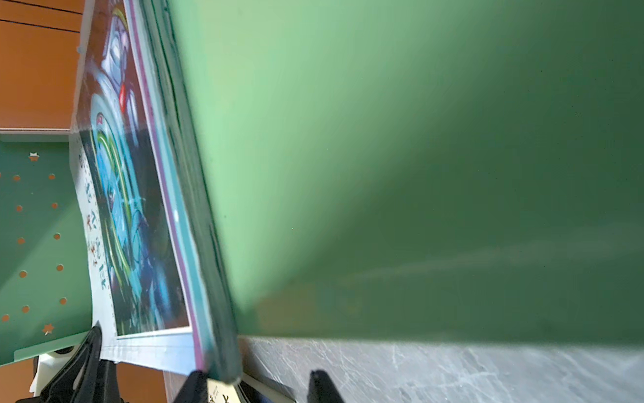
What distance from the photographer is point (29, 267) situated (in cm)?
26.3

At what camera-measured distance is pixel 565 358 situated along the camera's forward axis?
15.2cm

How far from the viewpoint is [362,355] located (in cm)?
23.0

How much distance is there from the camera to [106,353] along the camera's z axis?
23.1 cm

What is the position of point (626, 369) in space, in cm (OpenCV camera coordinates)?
(10.4, 5.5, 14.0)

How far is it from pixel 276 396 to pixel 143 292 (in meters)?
0.207

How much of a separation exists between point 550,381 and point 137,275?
0.185 m

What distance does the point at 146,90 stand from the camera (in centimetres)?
10.5

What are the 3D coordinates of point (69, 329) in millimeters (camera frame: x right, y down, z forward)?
(-236, 113, 270)

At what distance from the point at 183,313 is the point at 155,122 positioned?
5.9cm

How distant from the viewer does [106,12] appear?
139 millimetres

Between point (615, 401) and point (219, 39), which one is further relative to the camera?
point (615, 401)

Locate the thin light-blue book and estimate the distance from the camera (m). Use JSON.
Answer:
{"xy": [133, 219], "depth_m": 0.145}

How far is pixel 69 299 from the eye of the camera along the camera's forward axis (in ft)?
0.906

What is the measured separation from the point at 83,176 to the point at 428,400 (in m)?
0.285

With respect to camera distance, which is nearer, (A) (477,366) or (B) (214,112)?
(B) (214,112)

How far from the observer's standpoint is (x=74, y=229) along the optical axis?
0.970 ft
